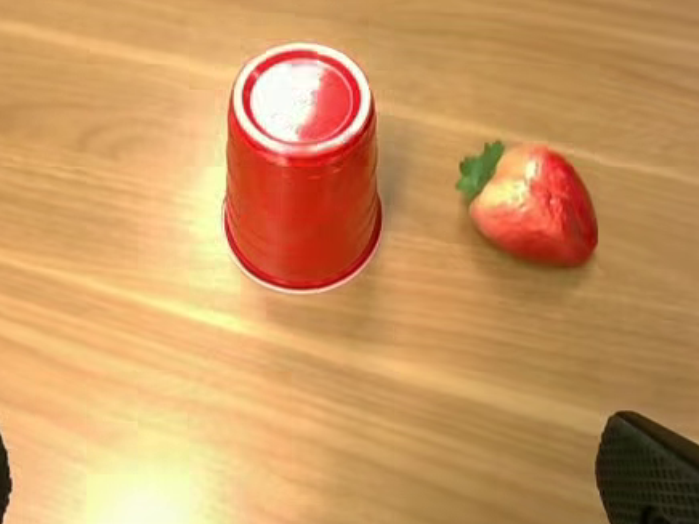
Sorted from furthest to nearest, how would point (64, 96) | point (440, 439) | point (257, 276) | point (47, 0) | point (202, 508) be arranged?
point (47, 0)
point (64, 96)
point (257, 276)
point (440, 439)
point (202, 508)

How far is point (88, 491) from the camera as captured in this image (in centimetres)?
30.1

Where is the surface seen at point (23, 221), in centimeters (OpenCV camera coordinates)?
(-19.2, -2.4, 35.3)

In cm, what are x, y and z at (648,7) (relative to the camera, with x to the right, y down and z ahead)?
(21.2, -18.2, 45.5)

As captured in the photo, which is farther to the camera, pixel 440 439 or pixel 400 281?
pixel 400 281

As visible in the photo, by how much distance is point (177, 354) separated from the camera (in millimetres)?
331

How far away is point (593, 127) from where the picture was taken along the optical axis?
0.410m

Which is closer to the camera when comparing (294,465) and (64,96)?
(294,465)

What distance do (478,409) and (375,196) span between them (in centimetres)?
12.3

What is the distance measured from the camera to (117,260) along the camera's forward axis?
0.349 metres

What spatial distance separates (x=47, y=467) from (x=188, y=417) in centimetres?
7.3

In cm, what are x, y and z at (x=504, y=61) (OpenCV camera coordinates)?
(10.3, -13.5, 42.6)

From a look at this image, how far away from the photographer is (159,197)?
0.366 metres

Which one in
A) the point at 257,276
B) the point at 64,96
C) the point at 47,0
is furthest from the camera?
the point at 47,0

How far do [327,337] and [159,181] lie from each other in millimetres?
139

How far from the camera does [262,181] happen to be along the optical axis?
0.897 ft

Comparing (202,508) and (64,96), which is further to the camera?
(64,96)

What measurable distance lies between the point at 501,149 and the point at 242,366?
0.602 ft

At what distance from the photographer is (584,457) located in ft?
1.077

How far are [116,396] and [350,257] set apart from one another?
0.143 metres

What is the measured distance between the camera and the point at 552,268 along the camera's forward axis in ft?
1.210

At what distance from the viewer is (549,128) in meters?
0.407

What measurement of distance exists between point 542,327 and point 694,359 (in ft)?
0.270
